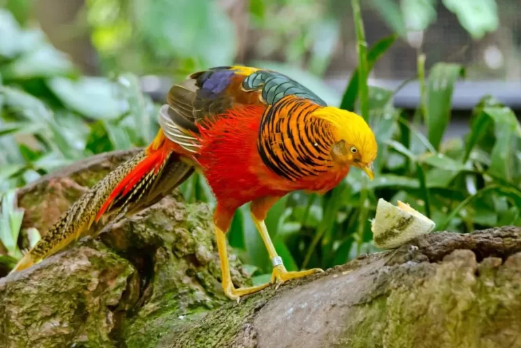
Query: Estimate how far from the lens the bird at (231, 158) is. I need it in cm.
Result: 117.5 centimetres
